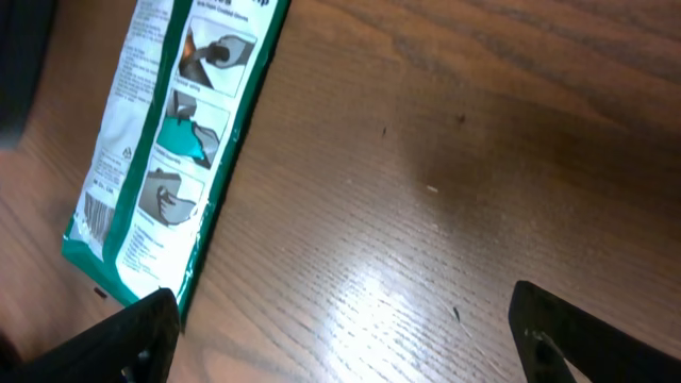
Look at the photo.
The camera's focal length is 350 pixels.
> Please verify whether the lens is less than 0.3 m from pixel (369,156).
Yes.
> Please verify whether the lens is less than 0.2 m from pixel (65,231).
No.
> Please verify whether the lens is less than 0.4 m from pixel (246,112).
Yes.
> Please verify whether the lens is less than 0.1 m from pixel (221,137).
No.
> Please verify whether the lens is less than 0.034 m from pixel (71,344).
No.
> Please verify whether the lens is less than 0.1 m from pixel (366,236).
No.
